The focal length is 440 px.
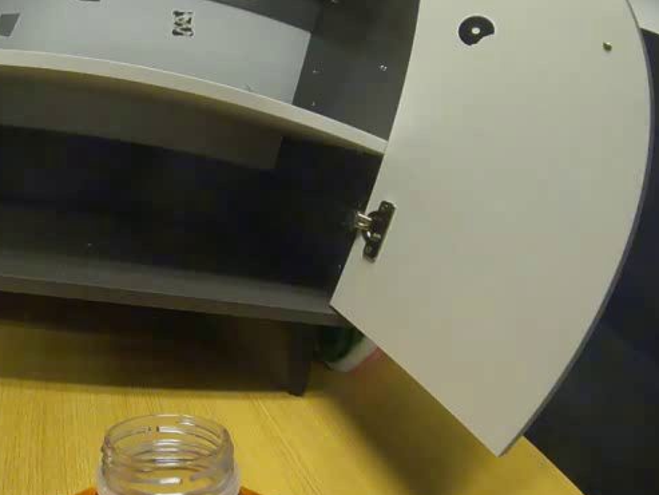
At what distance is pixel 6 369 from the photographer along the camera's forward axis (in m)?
0.299

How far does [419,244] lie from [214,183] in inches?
14.12

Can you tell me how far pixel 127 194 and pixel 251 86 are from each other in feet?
0.853

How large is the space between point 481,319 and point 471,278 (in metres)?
0.034

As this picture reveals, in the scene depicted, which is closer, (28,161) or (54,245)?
(54,245)

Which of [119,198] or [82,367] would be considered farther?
[119,198]

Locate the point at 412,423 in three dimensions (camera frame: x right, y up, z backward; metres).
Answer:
(0.116, -0.231, -0.481)

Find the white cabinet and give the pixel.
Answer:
[120, 94]

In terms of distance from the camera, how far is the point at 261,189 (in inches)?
24.85

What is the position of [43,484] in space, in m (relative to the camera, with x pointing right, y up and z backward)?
(-0.189, -0.190, -0.205)

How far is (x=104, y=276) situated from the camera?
326mm

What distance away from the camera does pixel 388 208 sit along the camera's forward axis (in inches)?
15.08

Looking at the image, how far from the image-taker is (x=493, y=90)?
0.314m

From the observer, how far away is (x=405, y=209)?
14.62 inches

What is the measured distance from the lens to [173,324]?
1.657 feet

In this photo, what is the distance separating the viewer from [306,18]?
1.951 feet

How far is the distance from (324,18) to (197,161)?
1.098 ft

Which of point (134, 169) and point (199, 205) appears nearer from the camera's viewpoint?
point (134, 169)
